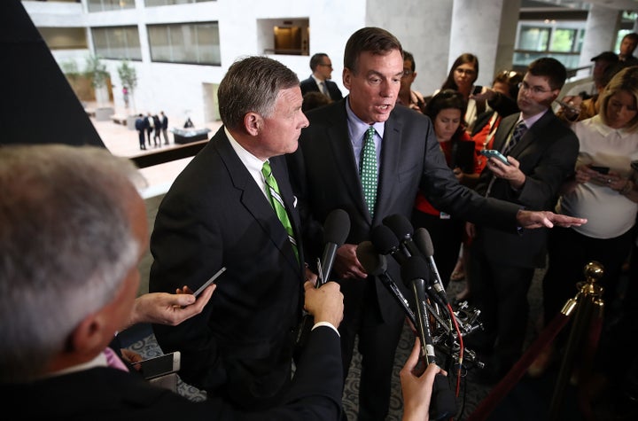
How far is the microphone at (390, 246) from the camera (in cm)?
126.7
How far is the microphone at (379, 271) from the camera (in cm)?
129.2
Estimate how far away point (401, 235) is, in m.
1.307
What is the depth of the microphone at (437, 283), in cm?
125.4
